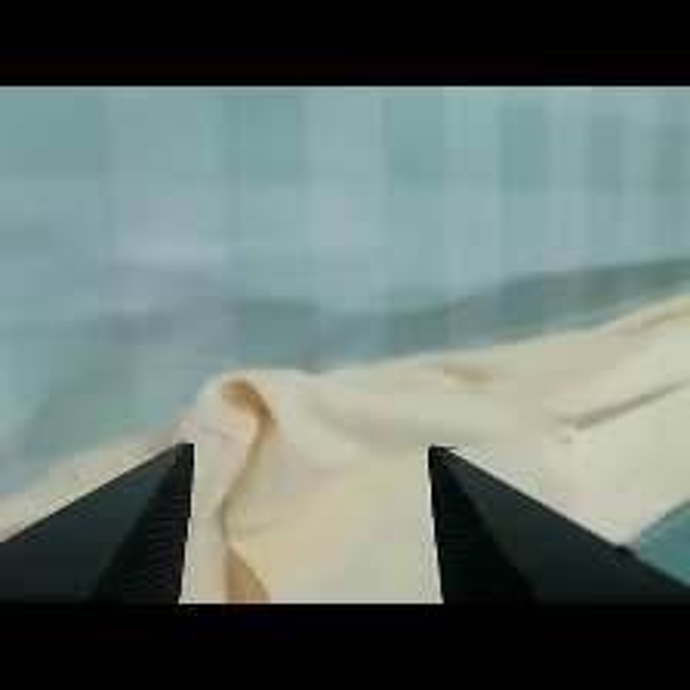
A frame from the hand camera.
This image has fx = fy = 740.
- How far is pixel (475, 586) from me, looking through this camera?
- Approx. 0.094 m.
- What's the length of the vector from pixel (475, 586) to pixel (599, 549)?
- Approx. 0.018 m.
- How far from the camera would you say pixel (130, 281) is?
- Approx. 0.239 m.
